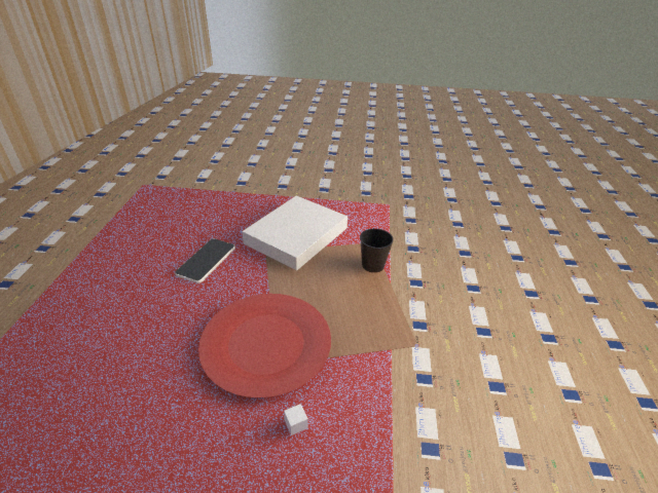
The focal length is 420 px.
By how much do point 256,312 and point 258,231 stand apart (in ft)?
0.817

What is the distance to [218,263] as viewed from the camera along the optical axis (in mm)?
1012

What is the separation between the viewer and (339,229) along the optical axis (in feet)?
3.673

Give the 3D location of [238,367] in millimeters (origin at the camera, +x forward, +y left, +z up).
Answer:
(782, 169, -225)

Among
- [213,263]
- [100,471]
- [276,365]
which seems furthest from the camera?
[213,263]

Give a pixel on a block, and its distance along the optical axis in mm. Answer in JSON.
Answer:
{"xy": [295, 419], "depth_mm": 678}

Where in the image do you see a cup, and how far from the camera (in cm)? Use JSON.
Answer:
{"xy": [375, 255], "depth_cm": 96.6}

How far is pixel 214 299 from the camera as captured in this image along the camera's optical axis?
3.038ft

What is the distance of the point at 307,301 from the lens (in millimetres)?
928

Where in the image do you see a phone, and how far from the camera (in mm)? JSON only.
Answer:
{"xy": [205, 261], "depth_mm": 1014}

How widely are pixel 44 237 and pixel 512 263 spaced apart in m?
2.690

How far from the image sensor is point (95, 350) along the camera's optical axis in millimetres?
808

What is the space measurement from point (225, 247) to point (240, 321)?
0.850 feet

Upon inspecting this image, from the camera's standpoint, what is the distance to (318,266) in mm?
1023

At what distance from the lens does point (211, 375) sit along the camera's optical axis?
2.477 feet

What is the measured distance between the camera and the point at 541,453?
152.1 centimetres

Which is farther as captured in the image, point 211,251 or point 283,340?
point 211,251

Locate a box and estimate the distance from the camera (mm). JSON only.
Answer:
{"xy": [295, 231], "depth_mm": 1065}

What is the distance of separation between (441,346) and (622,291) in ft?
3.655

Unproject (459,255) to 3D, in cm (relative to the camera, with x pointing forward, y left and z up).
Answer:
(242.0, -74.9, -5.0)

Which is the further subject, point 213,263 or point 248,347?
point 213,263
